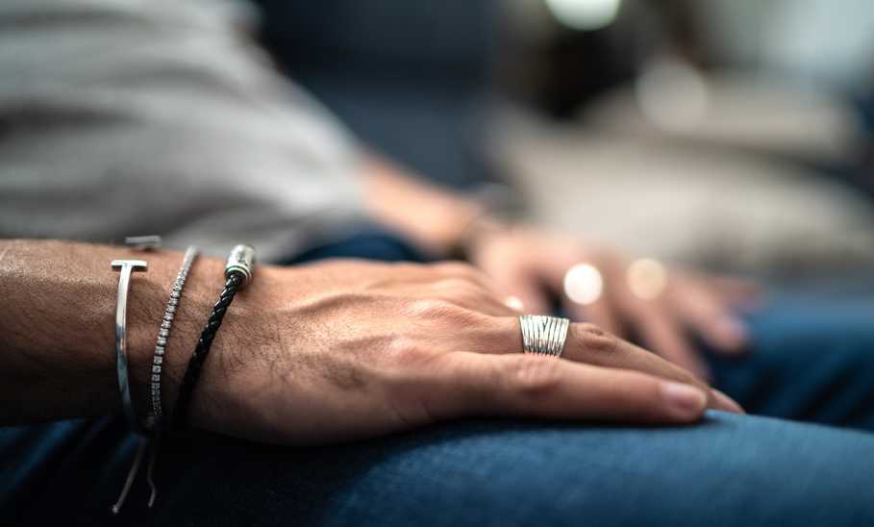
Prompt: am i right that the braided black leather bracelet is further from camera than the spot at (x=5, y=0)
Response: no

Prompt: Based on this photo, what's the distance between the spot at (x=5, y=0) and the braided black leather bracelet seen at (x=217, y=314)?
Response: ~19.7 centimetres

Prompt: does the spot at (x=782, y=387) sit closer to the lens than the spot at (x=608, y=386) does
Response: no

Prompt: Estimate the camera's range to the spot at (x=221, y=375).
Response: ~24.6 centimetres

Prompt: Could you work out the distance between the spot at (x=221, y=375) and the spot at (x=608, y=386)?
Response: ~11.9 centimetres

